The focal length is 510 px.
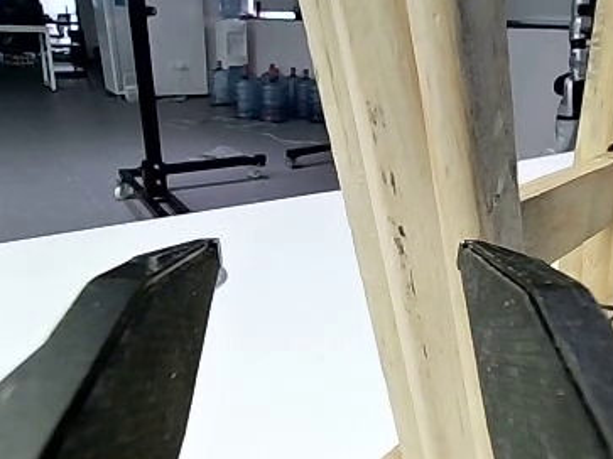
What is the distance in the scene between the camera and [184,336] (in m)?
0.085

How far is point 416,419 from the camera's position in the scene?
13.7 cm

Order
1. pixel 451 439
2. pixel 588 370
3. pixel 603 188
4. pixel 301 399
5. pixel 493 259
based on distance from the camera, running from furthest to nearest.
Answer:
pixel 301 399
pixel 603 188
pixel 451 439
pixel 493 259
pixel 588 370

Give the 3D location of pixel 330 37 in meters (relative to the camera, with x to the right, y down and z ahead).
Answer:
(0.005, -0.037, 0.099)

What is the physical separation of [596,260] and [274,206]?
0.367 meters

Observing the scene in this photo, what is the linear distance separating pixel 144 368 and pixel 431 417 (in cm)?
8.5

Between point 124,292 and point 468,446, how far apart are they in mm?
97

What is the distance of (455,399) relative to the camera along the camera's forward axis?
12.3 cm

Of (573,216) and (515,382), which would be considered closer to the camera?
(515,382)

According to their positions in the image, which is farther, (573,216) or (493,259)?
(573,216)

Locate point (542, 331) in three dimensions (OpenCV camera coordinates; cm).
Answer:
(3.0, 1.3, 6.3)

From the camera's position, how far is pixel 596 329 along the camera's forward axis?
0.205 ft

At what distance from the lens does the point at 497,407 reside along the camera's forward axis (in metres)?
0.078

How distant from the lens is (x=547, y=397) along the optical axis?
0.061 metres

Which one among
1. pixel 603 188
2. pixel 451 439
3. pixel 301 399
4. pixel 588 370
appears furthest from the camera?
pixel 301 399

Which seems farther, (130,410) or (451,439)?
(451,439)

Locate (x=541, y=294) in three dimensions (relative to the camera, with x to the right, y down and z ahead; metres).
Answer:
(0.033, 0.009, 0.070)

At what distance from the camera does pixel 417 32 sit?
0.085 metres

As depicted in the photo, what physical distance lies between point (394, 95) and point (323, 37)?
0.020 metres

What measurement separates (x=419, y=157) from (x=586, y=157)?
0.140 metres

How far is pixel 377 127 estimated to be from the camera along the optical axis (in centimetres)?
9.9

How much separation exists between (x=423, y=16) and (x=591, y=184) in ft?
0.375

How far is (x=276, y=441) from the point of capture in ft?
0.812
